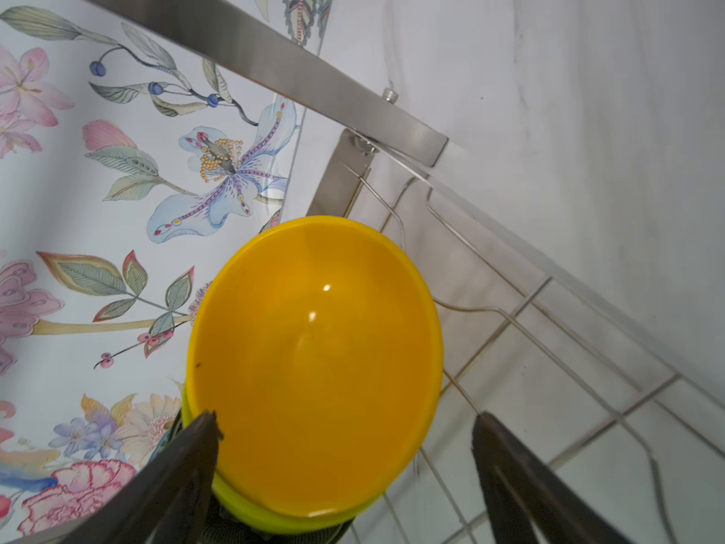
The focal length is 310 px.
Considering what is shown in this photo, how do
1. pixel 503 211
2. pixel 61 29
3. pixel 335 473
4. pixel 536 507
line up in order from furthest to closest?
pixel 61 29, pixel 503 211, pixel 335 473, pixel 536 507

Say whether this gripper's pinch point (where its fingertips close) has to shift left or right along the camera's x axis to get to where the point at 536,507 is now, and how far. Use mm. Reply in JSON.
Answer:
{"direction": "right", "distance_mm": 45}

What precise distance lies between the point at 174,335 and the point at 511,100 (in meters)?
0.440

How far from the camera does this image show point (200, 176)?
353 mm

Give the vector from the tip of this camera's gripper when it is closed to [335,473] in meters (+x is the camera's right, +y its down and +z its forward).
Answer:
(-0.003, 0.027, 0.025)

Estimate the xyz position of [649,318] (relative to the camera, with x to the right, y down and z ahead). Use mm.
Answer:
(114, 17, 131)

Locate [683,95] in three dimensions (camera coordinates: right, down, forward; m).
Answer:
(0.126, -0.065, 0.126)

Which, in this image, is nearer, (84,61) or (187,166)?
(84,61)

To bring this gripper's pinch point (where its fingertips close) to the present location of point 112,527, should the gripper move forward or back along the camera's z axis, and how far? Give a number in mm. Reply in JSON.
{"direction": "back", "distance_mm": 41}

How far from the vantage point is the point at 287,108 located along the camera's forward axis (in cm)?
38.2

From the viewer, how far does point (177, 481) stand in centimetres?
7.2

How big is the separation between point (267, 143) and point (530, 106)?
31.7 cm

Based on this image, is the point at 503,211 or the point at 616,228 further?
the point at 503,211

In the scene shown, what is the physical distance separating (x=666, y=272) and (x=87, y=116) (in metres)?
0.438

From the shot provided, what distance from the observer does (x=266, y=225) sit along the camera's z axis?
1.363 feet

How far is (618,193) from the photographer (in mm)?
139

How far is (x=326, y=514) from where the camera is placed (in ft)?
0.361

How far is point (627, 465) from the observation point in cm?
13.3

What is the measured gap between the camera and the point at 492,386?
17.3 centimetres

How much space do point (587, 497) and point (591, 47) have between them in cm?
19.1

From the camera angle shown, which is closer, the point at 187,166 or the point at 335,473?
the point at 335,473

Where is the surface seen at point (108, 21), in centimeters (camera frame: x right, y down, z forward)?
(-23.7, -21.9, 25.7)

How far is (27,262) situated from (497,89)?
44.0cm

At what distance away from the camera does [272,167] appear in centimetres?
39.6

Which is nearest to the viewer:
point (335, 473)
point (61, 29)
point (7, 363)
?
point (335, 473)

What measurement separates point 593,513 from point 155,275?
0.425 metres

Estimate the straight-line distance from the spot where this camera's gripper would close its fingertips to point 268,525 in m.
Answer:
0.048
